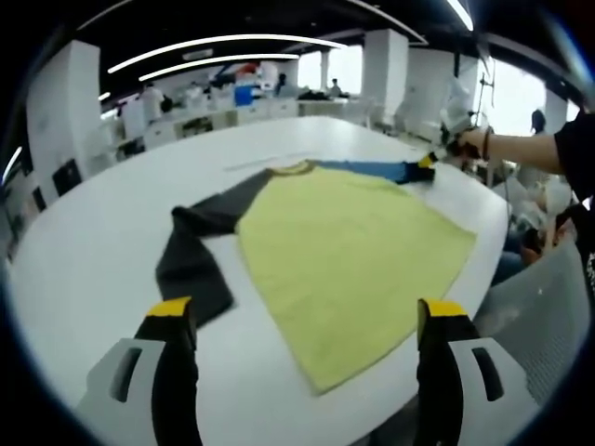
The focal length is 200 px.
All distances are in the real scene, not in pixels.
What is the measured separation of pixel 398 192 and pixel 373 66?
4538 mm

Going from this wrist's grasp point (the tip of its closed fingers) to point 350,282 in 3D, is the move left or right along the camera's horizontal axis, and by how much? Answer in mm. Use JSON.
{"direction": "right", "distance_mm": 57}

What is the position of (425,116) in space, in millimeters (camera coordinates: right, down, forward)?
(2773, -2348, 3496)

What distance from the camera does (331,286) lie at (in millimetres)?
218

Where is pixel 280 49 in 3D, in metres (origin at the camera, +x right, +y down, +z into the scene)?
(-0.798, -5.433, 4.599)

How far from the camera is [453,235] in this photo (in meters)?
0.284

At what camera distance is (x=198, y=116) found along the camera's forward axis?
5.778ft

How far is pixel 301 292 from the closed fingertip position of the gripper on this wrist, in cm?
9.4

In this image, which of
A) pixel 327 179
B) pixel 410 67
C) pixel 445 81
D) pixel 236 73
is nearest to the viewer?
pixel 327 179

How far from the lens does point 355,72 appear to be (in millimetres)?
4100

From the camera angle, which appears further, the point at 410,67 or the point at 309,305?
the point at 410,67

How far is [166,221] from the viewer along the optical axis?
30.8 centimetres

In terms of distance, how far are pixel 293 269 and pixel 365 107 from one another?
2786mm

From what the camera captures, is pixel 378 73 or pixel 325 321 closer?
pixel 325 321

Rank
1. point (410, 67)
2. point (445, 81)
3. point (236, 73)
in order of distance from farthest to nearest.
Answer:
point (236, 73) → point (410, 67) → point (445, 81)

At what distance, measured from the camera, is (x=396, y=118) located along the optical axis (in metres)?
3.209

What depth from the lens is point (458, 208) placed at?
1.170 feet

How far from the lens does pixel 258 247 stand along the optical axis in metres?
0.266

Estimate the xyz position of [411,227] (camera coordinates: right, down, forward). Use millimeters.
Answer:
(181, 15, 303)

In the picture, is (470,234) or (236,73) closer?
(470,234)

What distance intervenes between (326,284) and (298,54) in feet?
23.828

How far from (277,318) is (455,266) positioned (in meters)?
0.263

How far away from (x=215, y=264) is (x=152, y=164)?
621mm

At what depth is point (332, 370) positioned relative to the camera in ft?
0.463

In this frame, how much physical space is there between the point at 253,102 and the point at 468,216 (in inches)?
102.13

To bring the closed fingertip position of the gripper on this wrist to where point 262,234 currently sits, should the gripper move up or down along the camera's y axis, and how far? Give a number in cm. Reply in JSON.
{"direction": "up", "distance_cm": 2.7}

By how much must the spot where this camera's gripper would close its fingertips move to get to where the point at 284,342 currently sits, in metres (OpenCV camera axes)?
(-0.018, 0.071, 0.041)
